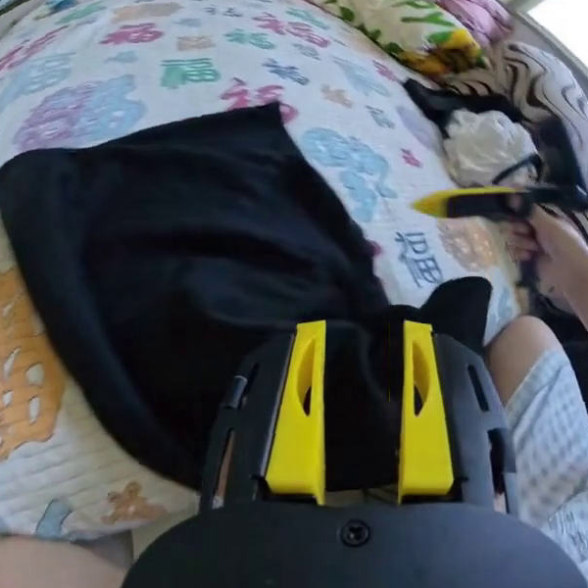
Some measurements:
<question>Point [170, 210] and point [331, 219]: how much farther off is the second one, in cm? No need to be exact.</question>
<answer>approximately 7 centimetres</answer>
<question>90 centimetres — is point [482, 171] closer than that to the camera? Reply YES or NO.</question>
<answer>YES</answer>
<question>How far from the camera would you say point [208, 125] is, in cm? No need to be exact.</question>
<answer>approximately 37 centimetres</answer>
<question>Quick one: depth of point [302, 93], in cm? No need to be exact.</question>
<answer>approximately 51 centimetres</answer>
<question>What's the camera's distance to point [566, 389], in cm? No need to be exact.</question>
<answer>approximately 31 centimetres</answer>
